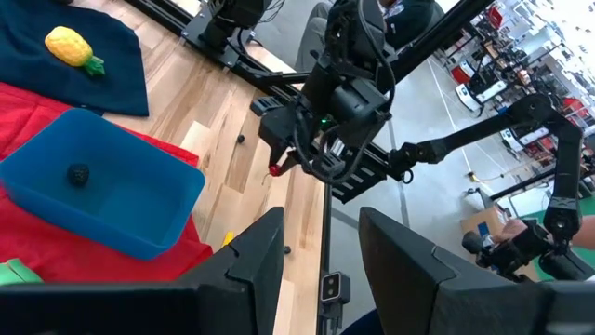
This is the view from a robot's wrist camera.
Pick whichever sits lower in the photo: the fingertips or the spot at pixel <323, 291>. The spot at pixel <323, 291>.
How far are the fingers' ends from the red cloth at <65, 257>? About 36.5 centimetres.
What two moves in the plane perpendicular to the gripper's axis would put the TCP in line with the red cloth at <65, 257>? Left 27.5 centimetres, down 15.2 centimetres.
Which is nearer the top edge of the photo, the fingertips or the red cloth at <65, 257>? The fingertips.
